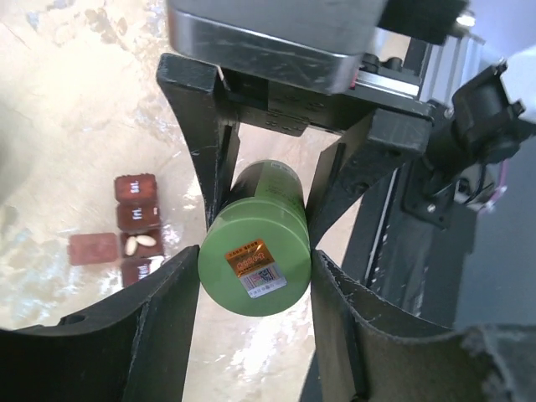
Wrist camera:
Laterally, the white pill at 146,240 lies away from the gripper tips by 117 mm to the left.
Distance from the fingertips to the green pill bottle at 254,264: 9 mm.
Along the gripper's pointing direction, the white pill at 146,240 lies ahead of the fingertips by 108 mm.
